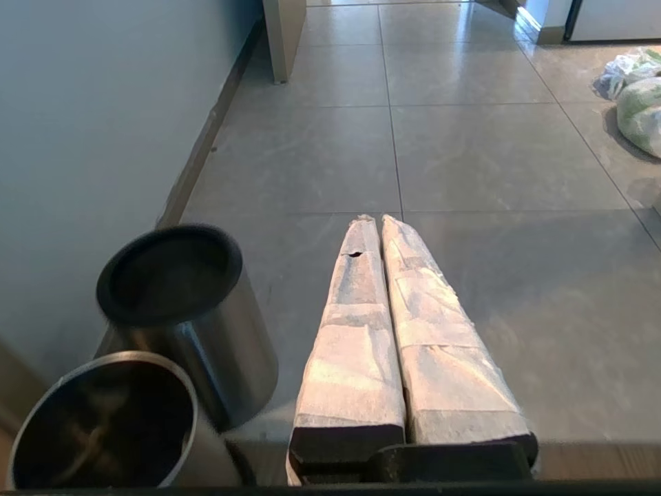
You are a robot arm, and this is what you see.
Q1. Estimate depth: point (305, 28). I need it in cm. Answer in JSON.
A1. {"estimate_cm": 230.6}

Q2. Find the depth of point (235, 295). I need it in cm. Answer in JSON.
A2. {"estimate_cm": 64.0}

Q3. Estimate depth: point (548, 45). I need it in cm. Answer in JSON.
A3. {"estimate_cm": 201.3}

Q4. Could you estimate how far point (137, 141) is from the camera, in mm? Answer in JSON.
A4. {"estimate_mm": 1016}

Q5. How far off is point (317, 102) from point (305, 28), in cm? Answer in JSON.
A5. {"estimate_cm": 83.9}

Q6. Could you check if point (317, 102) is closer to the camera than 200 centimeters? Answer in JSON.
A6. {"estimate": true}

